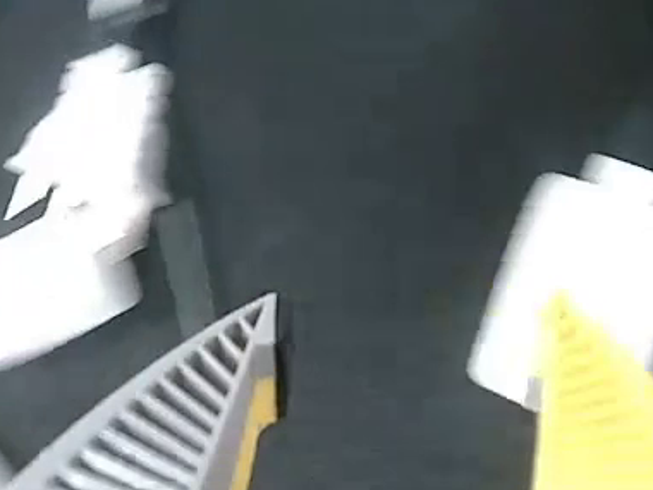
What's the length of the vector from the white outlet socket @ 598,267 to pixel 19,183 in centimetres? They're about 16.5cm apart.
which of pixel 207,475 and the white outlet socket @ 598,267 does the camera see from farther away The white outlet socket @ 598,267, I'd say.
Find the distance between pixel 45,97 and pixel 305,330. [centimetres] Around 10.9cm.
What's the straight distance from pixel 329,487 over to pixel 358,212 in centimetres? Looks like 6.8cm.
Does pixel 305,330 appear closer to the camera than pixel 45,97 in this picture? yep
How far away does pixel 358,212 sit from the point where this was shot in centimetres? Estimated at 19.9cm.
